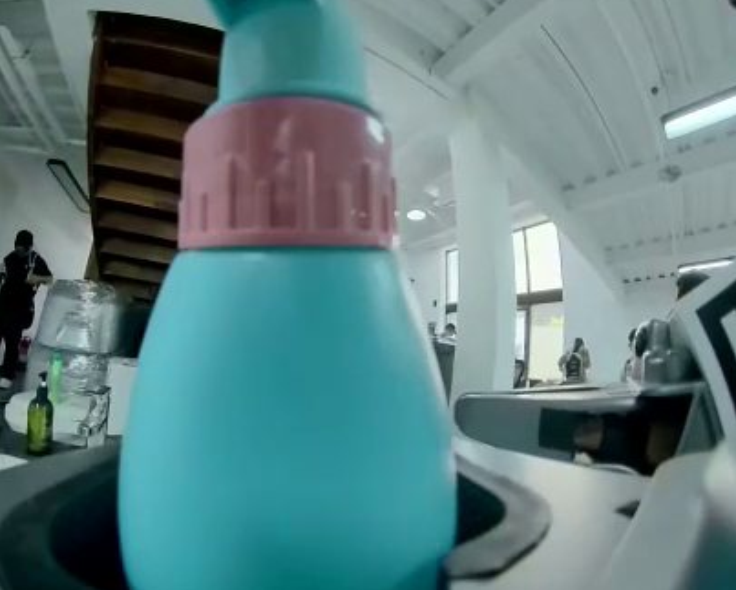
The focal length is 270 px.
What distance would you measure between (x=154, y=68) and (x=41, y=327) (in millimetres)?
1681

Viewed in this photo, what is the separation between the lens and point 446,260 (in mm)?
7948

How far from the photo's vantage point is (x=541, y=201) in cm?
242.4

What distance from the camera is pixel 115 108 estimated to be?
3.553ft

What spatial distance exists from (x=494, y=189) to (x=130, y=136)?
2284 millimetres

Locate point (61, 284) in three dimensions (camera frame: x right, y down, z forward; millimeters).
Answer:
(-1676, -86, 934)

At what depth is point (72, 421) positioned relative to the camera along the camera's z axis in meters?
0.647

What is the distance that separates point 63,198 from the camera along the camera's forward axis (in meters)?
1.892

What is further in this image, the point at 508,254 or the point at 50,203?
the point at 50,203

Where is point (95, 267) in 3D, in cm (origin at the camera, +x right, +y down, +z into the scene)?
(-234.8, -28.0, 166.6)

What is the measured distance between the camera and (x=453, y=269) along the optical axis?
784.5 cm

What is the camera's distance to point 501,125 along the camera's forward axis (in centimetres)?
183.2

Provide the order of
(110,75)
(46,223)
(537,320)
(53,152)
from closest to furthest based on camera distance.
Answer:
(110,75)
(53,152)
(46,223)
(537,320)

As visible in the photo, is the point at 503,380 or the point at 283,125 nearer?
the point at 283,125

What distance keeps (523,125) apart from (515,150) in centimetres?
24.0

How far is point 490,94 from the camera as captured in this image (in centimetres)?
167.6

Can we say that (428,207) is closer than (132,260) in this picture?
No

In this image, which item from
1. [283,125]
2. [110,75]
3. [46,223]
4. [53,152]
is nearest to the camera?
[283,125]

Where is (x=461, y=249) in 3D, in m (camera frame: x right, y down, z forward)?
(0.526, -0.254, 1.578)

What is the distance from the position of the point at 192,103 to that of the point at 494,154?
183.2cm

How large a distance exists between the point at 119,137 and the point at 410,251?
7045 millimetres

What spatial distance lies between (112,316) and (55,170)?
2.055 m

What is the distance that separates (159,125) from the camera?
126.4 cm
